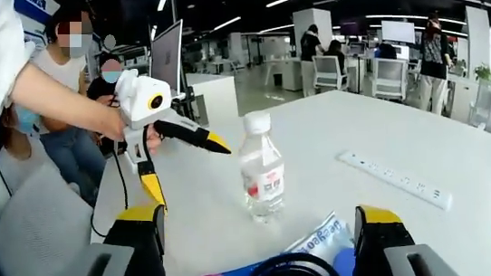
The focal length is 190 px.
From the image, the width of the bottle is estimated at 5.4 cm.
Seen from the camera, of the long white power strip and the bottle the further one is the long white power strip.
